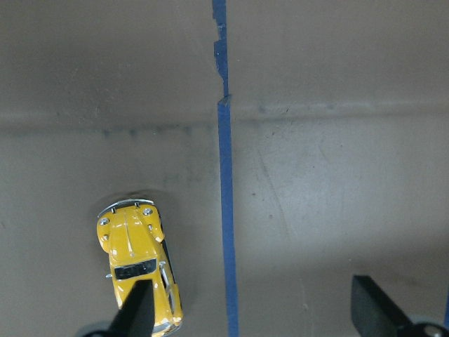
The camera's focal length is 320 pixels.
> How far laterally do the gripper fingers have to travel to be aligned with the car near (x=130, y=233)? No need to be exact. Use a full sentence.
The side-to-side move that centers the gripper on the car near (x=130, y=233) is 0.09 m to the left.
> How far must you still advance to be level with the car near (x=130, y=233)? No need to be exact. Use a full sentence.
For the fingertips to be even with the car near (x=130, y=233), the arm must advance 0.09 m.
